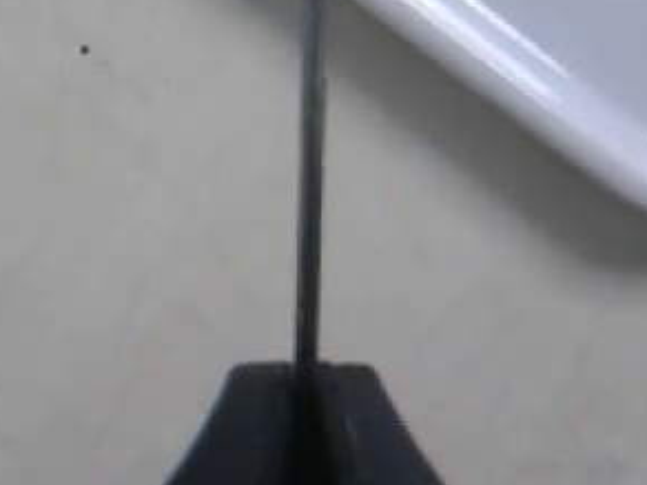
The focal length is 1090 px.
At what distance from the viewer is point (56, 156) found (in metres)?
0.214

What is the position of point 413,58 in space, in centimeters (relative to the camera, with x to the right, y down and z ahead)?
(1.9, -3.9, 23.0)

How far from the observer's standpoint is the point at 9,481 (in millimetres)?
209

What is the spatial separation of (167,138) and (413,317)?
0.204ft

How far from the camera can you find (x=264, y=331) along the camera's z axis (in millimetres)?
220

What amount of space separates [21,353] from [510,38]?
12.0 centimetres

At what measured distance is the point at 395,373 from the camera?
0.736ft

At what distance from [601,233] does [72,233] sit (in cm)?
11.1

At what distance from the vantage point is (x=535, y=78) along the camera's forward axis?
230 mm

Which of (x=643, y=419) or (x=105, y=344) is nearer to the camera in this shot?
(x=105, y=344)

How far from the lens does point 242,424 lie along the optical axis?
0.100 meters

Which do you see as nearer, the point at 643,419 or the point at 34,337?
the point at 34,337

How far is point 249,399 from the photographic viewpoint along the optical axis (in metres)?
0.106

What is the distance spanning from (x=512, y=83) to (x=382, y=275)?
0.161 ft

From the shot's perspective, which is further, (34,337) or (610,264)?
(610,264)

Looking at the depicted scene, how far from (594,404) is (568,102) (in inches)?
2.48

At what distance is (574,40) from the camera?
0.236m

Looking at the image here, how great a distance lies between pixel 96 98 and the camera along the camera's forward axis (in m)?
0.216

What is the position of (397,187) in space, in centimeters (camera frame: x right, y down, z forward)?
(1.5, -1.2, 22.7)

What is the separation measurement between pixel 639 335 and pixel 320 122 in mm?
81

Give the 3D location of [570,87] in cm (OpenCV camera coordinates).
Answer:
(5.3, -3.3, 23.3)
